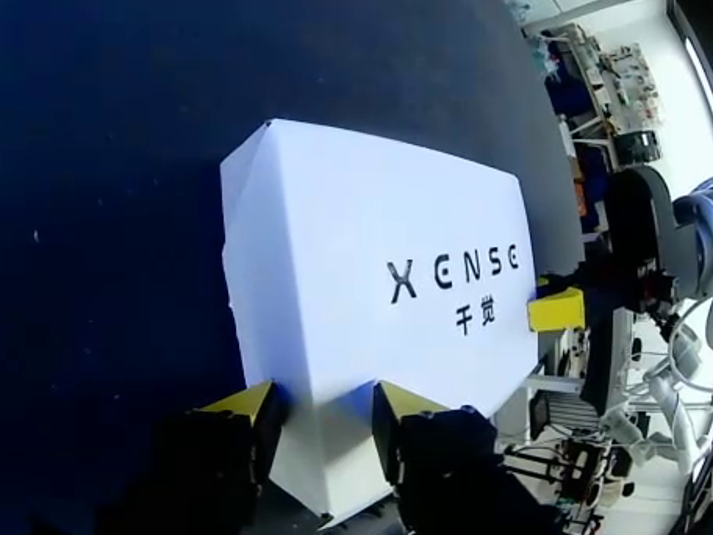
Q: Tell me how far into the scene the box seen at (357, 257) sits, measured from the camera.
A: 11.0 cm
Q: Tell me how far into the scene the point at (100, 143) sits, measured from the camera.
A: 9.0 cm
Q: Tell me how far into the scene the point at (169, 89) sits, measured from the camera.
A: 10.8 cm
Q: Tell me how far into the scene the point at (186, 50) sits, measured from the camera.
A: 11.1 cm
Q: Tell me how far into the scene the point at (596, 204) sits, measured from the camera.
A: 342.4 cm
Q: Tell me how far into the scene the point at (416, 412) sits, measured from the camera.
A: 8.9 cm
